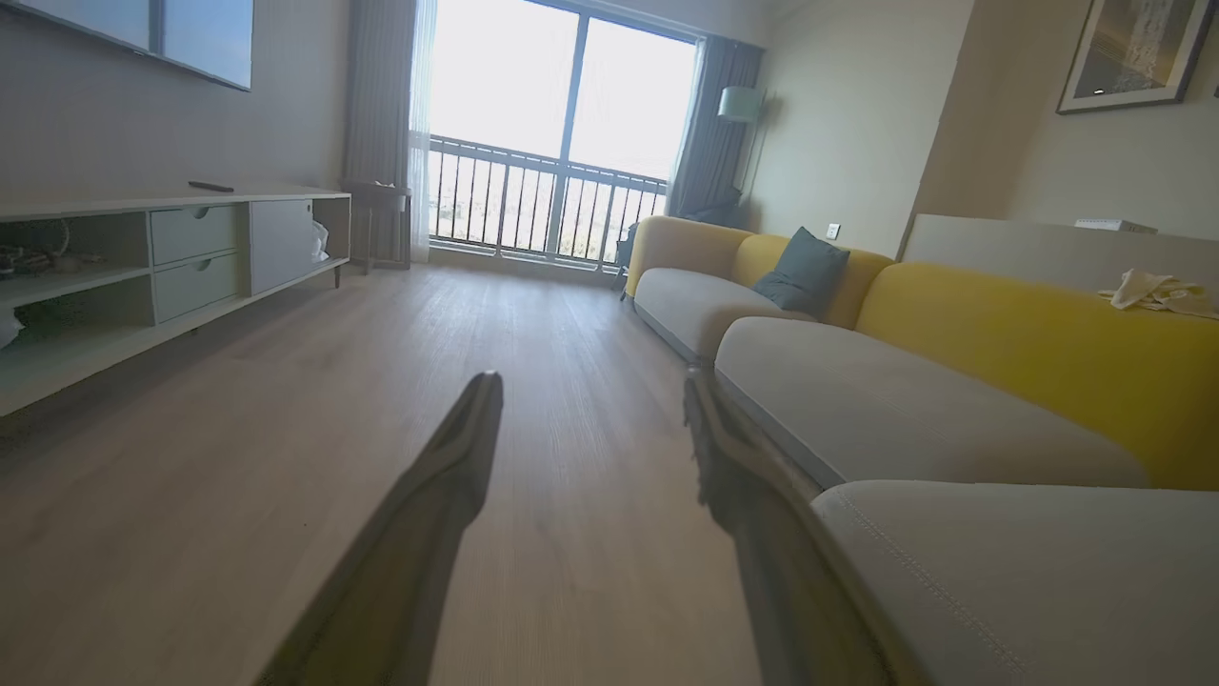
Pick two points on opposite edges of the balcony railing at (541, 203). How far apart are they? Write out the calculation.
Physical span ≈ 71.6 cm
Edge pixels: (532, 253), (551, 158)
Span in pixels = √((551 − 532)² + (253 − 158)²) = 97 px
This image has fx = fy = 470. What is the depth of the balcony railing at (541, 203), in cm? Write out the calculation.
Depth = focal length × physical span / span in pixels = 470 × 71.6 / 97 = 346.9 cm
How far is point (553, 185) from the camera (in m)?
3.499
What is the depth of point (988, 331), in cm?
136.3
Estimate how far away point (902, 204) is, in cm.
209.8
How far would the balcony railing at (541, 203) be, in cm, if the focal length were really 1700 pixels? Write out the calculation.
Depth = focal length × physical span / span in pixels = 1700 × 71.6 / 97 = 1254.8 cm
